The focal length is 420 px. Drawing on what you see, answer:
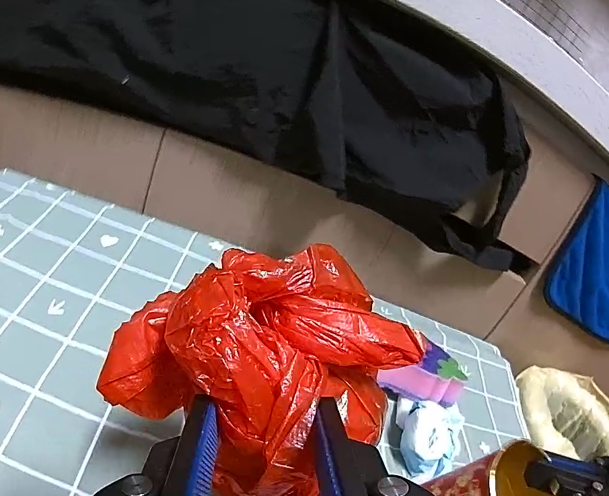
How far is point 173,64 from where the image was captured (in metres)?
0.323

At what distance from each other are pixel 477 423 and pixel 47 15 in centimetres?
56.4

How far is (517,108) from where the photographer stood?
0.360m

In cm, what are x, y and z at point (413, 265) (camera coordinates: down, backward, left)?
(1.7, -44.4, -12.0)

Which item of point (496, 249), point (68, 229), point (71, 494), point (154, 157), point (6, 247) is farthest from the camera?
point (496, 249)

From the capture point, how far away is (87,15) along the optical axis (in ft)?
0.964

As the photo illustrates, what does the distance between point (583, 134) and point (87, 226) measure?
509mm

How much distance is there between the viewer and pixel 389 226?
42.3cm

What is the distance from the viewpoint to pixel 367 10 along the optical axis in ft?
1.040

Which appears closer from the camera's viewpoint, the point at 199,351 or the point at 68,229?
the point at 199,351

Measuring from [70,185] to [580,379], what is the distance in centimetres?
74.6

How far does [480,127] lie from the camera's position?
1.187 feet

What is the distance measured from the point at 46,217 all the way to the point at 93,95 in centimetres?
12.7

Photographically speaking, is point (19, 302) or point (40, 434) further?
point (19, 302)

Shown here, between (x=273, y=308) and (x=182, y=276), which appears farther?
(x=182, y=276)

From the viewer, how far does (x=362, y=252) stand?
0.436m

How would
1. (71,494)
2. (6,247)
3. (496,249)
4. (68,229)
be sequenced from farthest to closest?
(496,249) > (68,229) > (6,247) > (71,494)

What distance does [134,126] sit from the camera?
1.200 feet

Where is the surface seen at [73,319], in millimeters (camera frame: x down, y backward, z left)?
(48, -256, 162)

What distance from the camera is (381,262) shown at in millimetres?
442

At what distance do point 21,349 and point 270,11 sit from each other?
320 mm

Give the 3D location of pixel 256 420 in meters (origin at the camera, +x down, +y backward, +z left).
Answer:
(0.046, -0.102, 0.012)

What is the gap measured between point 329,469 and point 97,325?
235 mm
